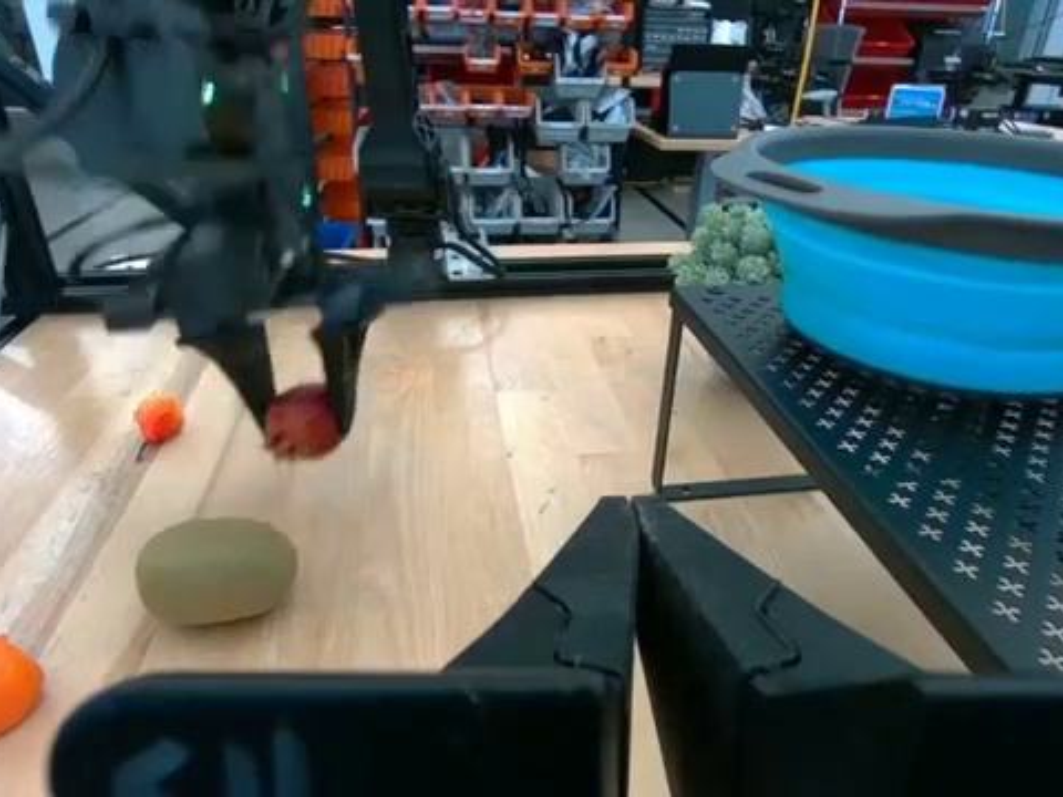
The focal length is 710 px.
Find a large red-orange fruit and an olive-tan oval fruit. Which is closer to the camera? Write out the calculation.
Large red-orange fruit: pixel (300, 430), depth ≈ 41.1 cm
Olive-tan oval fruit: pixel (215, 565), depth ≈ 32.9 cm
Depths: 32.9 < 41.1
Closer: olive-tan oval fruit
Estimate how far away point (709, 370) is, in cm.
61.1
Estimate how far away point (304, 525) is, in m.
0.416
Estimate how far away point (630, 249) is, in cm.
88.8
